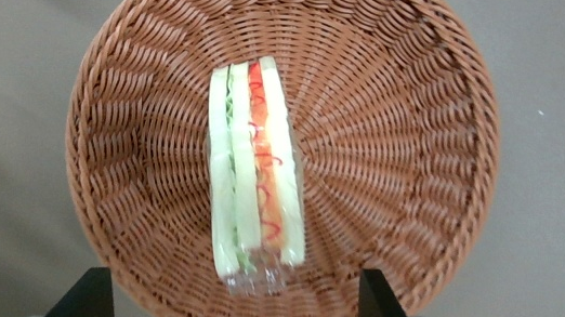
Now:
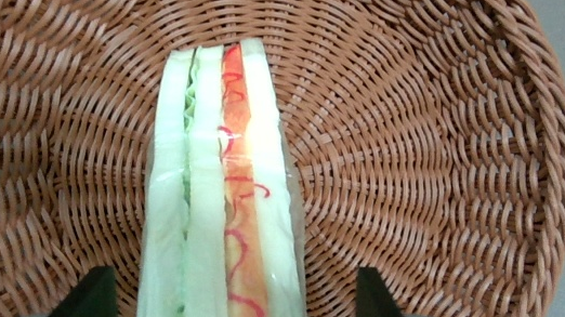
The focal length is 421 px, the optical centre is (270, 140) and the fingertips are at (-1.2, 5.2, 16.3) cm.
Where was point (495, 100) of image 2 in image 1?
[443, 83]
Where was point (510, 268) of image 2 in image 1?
[457, 201]
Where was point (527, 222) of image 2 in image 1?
[467, 169]
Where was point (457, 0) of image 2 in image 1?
[408, 17]
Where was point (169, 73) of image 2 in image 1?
[213, 85]
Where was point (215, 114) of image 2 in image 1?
[246, 113]
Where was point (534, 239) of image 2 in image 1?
[471, 180]
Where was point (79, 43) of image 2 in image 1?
[151, 68]
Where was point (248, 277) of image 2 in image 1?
[270, 211]
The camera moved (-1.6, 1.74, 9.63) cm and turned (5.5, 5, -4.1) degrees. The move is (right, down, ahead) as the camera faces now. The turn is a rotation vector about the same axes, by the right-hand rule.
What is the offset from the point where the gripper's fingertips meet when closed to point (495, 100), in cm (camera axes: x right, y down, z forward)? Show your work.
Same point in image 1: (443, 83)
Lens distortion: small
Corrected for the turn = (443, 83) rotated by (-5.5, -5, 4.1) degrees = (402, 136)
Parallax in x = 402 - 495 = -93 px
Pixels from centre = 402 - 270 = 132 px
Depth = (focal length * move right - pixels from centre * move ahead) / parallax = (421 * (-1.6) - 132 * 9.63) / (-93) = (-673.6 - 1271.16) / (-93) = -1944.76 / (-93) = 20.9 cm
Right of the camera = (x - centre x) * depth / focal length = (495 - 270) * 20.9 / 421 = 11.2 cm
Down from the camera = (y - centre y) * depth / focal length = (100 - 140) * 20.9 / 421 = -2.0 cm
From the fingertips = (right, down, depth) - fingertips = (11.2, -2.0, 20.9) - (-1.2, 5.2, 16.3) = (12.4, -7.2, 4.6) cm
Would closing now pinch that exact spot? no
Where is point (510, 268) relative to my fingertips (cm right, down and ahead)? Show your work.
Same point in image 1: (457, 201)
Lens distortion: small
Corrected for the turn = (457, 201) rotated by (-5.5, -5, 4.1) degrees = (412, 252)
Parallax in x = 412 - 510 = -98 px
Pixels from centre = 412 - 270 = 142 px
Depth = (focal length * move right - pixels from centre * move ahead) / parallax = (421 * (-1.6) - 142 * 9.63) / (-98) = (-673.6 - 1367.46) / (-98) = -2041.06 / (-98) = 20.8 cm
Right of the camera ~ 12.0 cm
Down from the camera ~ 6.4 cm
From the fingertips = (right, down, depth) - fingertips = (12.0, 6.4, 20.8) - (-1.2, 5.2, 16.3) = (13.2, 1.2, 4.5) cm
Would closing now pinch that exact spot? no
